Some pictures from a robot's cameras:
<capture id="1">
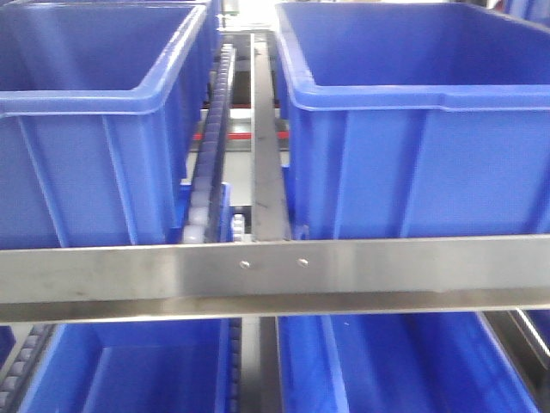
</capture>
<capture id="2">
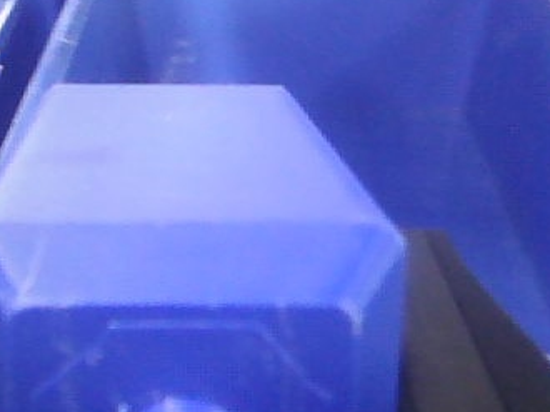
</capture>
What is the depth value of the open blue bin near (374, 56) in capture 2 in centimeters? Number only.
72.3
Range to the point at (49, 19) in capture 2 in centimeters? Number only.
58.2
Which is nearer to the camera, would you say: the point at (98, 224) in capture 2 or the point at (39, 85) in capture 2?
point at (98, 224) in capture 2
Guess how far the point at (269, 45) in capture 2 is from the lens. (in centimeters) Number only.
71.6
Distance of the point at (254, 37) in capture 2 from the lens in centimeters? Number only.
71.2
